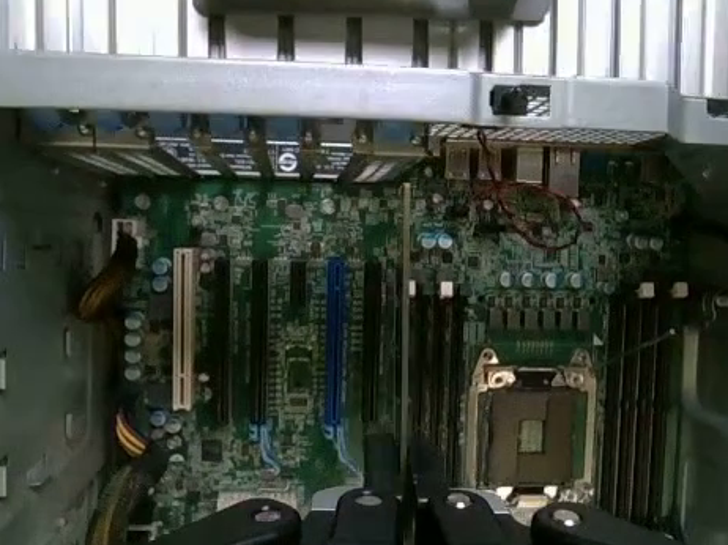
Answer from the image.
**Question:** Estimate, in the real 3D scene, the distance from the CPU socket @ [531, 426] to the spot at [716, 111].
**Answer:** Approximately 0.204 m.

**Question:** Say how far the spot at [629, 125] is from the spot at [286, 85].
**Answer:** Approximately 0.112 m.

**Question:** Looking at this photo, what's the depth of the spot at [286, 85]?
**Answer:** Approximately 0.190 m.

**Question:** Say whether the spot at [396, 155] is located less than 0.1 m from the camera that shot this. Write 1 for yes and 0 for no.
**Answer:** 0

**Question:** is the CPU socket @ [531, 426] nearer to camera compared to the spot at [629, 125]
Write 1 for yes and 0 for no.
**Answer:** 0

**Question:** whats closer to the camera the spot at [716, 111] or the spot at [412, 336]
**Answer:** The spot at [716, 111].

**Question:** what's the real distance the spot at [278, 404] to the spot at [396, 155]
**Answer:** Approximately 0.171 m.

